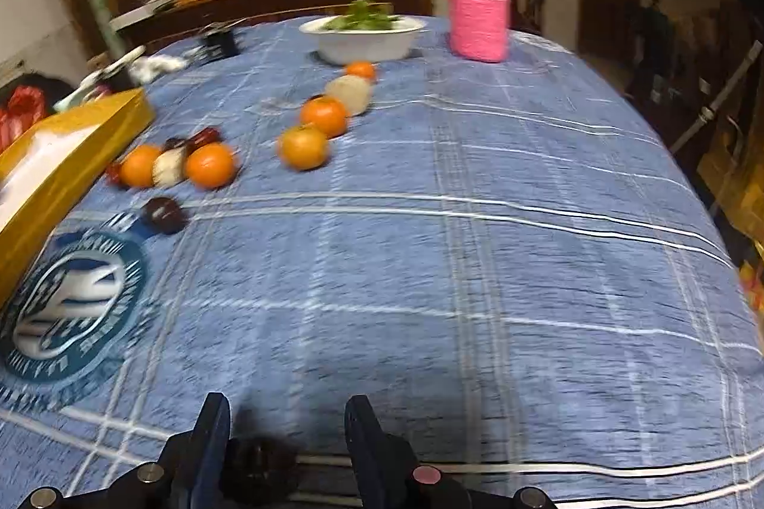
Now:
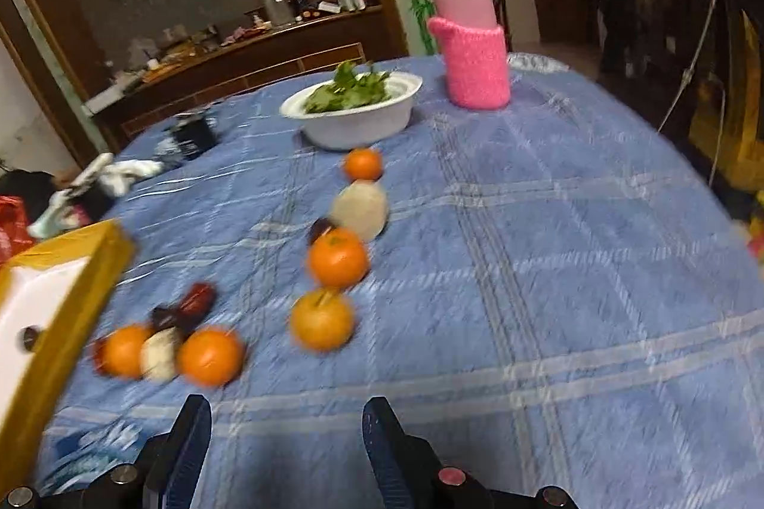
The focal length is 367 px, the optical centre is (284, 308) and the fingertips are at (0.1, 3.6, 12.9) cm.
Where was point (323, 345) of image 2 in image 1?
[300, 164]
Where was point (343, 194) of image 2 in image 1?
[336, 80]
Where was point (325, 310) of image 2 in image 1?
[305, 134]
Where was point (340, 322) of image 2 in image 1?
[317, 145]
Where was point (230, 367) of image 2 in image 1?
[224, 174]
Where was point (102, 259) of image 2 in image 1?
[125, 117]
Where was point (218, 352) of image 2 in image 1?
[216, 158]
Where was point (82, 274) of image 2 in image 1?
[105, 125]
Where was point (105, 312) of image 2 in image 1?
[123, 153]
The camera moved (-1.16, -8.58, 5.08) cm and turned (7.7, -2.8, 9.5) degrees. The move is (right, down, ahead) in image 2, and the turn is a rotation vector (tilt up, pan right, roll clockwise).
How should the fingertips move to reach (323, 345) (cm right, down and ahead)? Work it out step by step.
Same point in image 1: (300, 164)
Lens distortion: too large to triangulate
Depth ≈ 18.7 cm
Right of the camera = (x − centre x) × depth / focal length = (323 − 284) × 18.7 / 367 = 2.0 cm
Down from the camera = (y − centre y) × depth / focal length = (345 − 308) × 18.7 / 367 = 1.9 cm
Offset = (right, down, depth) − fingertips = (2.0, 1.9, 18.7) − (0.1, 3.6, 12.9) = (1.9, -1.7, 5.8) cm
Between the fingers? no
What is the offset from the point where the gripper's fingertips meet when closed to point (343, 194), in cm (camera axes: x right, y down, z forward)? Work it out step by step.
Same point in image 1: (336, 80)
Lens distortion: too large to triangulate
Depth ≈ 24.1 cm
Right of the camera ≈ 4.0 cm
Down from the camera ≈ -7.8 cm
Offset = (right, down, depth) − fingertips = (4.0, -7.8, 24.1) − (0.1, 3.6, 12.9) = (3.9, -11.4, 11.2) cm
Between the fingers? no
